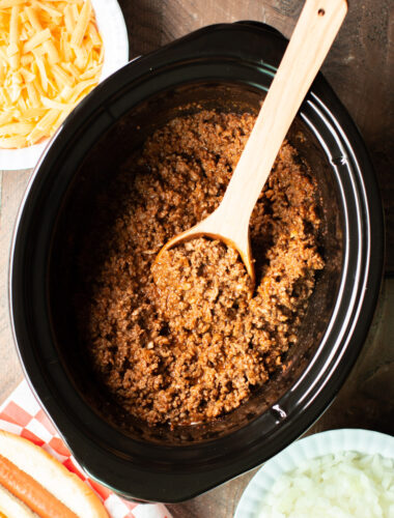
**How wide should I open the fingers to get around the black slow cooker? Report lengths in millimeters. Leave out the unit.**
256

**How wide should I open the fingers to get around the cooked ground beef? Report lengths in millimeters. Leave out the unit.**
171

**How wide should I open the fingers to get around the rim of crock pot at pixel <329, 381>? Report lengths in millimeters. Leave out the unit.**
260

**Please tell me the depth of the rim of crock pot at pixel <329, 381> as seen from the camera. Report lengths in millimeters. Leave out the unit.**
630

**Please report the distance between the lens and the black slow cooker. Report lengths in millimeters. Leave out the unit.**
664

